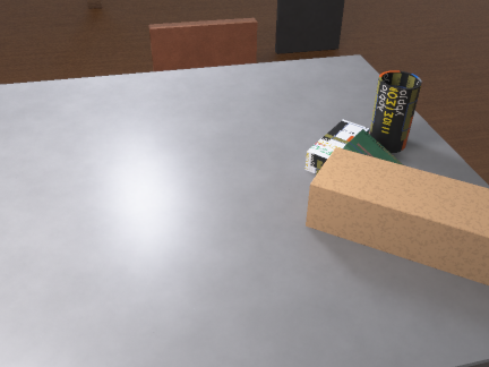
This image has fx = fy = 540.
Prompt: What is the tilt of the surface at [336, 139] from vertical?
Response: 90 deg.

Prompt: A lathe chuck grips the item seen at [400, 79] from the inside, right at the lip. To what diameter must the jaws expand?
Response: 5.3 centimetres.

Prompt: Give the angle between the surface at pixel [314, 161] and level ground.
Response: 89 deg.

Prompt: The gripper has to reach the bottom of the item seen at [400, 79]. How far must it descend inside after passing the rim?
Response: 9.7 centimetres.

